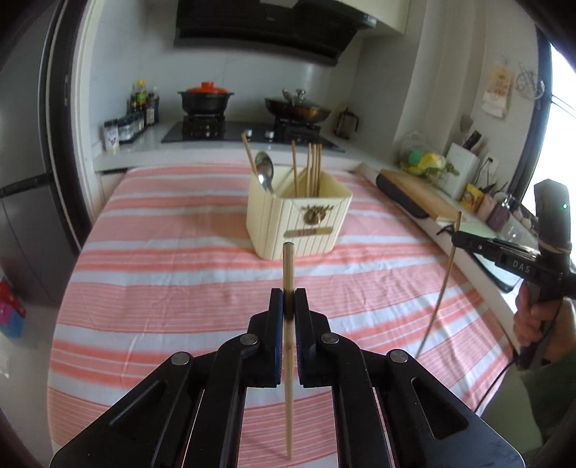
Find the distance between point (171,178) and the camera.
approx. 0.566 meters
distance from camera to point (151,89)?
approx. 0.811 meters
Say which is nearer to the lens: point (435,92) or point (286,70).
point (435,92)
